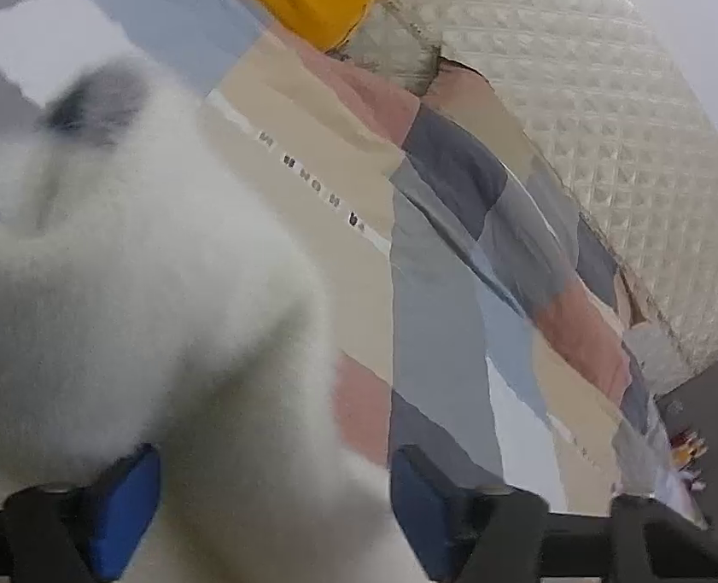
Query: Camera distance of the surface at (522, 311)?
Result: Estimated at 96.3cm.
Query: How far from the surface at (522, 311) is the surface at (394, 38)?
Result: It's about 54.6cm.
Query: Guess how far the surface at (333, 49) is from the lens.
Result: Its depth is about 101.7cm.
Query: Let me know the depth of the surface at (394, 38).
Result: 111.7cm from the camera.
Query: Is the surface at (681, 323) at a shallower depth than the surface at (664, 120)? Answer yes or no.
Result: No
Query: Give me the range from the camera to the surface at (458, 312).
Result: About 73.8cm from the camera.
